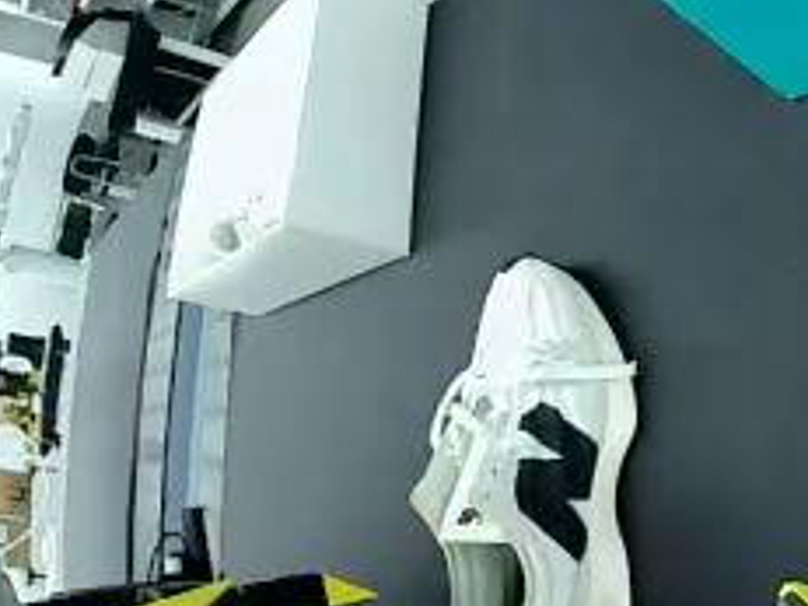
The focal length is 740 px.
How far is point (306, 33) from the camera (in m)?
0.68
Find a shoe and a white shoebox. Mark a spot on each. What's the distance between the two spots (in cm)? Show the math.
Shoe: at (536, 429), depth: about 45.5 cm
White shoebox: at (302, 152), depth: about 64.4 cm
Offset across the image: about 30.7 cm
Depth offset = 64.4 - 45.5 = 18.9 cm
Distance = sqrt(offset across the image^2 + depth offset^2) = sqrt(30.7^2 + 18.9^2) = 36.1 cm
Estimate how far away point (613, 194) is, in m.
0.53
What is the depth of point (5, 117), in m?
3.88
